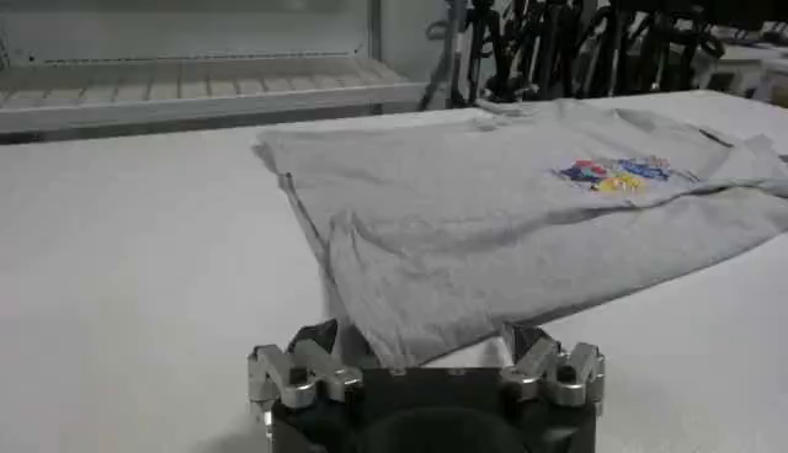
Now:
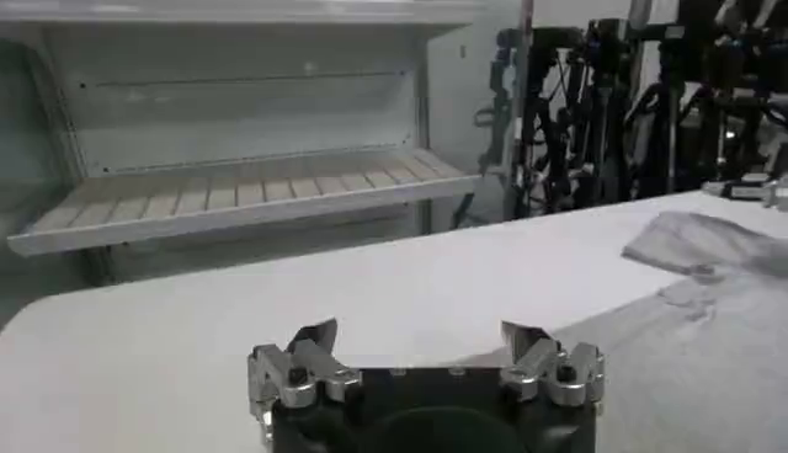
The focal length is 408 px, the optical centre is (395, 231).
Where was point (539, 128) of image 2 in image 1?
[488, 41]
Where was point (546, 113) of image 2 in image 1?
[496, 28]
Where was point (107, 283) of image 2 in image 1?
hidden
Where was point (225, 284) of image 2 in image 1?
[162, 144]
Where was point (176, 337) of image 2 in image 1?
[113, 177]
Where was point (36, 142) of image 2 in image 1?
out of view
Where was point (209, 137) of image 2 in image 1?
[149, 30]
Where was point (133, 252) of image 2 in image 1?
hidden
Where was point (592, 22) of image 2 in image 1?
out of view
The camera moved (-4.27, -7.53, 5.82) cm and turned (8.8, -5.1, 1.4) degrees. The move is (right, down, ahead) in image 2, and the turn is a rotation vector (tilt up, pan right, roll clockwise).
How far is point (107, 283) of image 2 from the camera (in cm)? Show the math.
In image 1: hidden, so can't triangulate
Depth ≈ 104.7 cm
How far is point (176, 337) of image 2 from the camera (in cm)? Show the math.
In image 1: (113, 177)
Lens distortion: small
With the camera's turn undone = (113, 177) rotated by (-8.8, 5.1, -1.4) degrees = (165, 247)
Disparity in y = 247 - 337 = -90 px
Pixels from centre = 247 - 231 = 16 px
Depth = (focal length * move down - pixels from centre * move ahead) / disparity = (408 * (-7.53) - 16 * 5.82) / (-90) = (-3072.24 - 93.12) / (-90) = -3165.36 / (-90) = 35.2 cm
